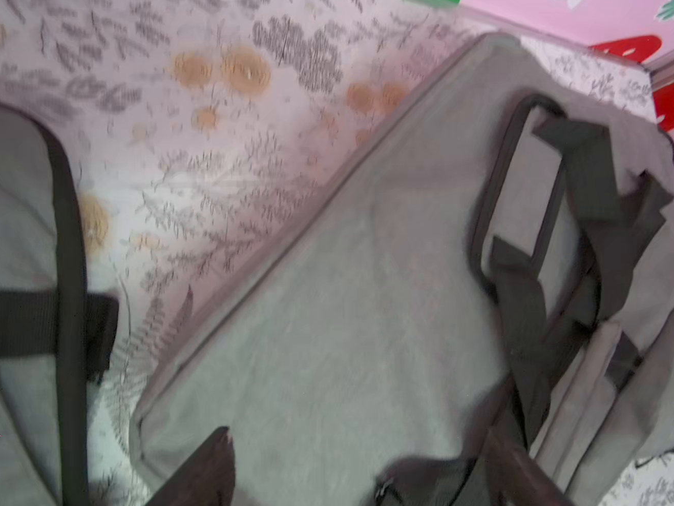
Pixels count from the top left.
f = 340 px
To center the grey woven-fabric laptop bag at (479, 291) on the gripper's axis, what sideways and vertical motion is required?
right by 83 millimetres and down by 64 millimetres
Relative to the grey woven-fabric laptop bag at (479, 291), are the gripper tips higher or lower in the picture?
lower
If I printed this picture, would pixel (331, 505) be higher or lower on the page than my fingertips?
lower
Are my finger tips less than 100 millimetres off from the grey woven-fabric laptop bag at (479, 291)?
no
